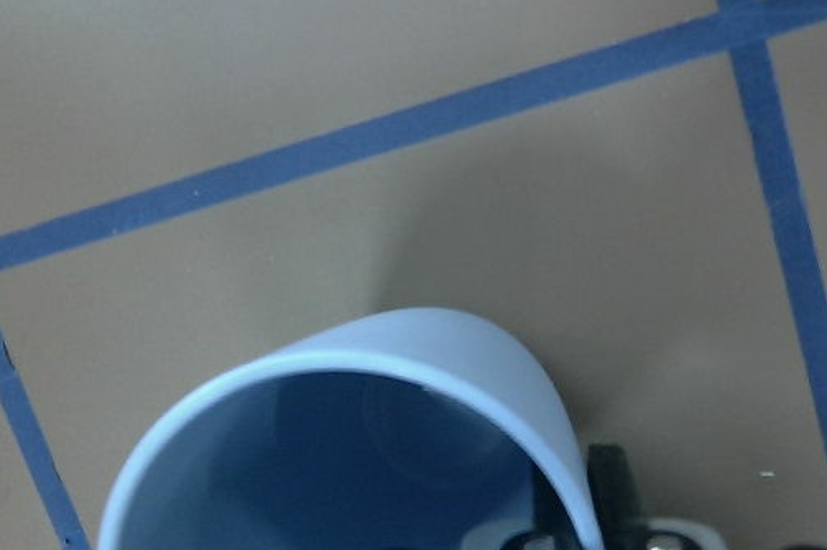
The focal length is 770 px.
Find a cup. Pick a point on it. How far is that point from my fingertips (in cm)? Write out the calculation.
Where the fingertips would meet: at (581, 496), depth ≈ 15.9 cm
Cup: at (398, 427), depth ≈ 22.4 cm
Forward = object depth − fingertip depth = 22.4 − 15.9 = 6.5 cm
Right of the fingertips ≈ -4.9 cm
Down from the fingertips ≈ -0.4 cm
Total distance = √(forward² + right² + down²) = √(6.5² + (-4.9)² + (-0.4)²) = 8.1 cm
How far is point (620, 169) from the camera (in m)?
0.208
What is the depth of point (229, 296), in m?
0.225
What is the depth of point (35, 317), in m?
0.233
